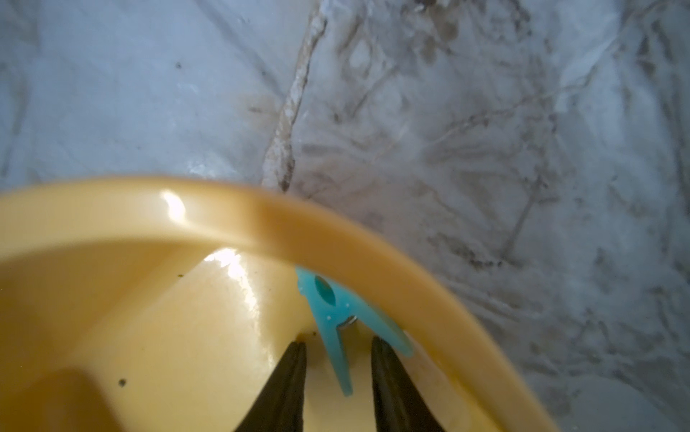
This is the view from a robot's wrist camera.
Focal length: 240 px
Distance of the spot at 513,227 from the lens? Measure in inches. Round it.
4
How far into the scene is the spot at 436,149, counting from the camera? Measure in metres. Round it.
0.09
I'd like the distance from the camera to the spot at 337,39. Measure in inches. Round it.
3
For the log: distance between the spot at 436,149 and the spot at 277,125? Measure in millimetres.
58
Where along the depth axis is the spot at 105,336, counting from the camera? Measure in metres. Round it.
0.09
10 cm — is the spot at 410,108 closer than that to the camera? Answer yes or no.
yes
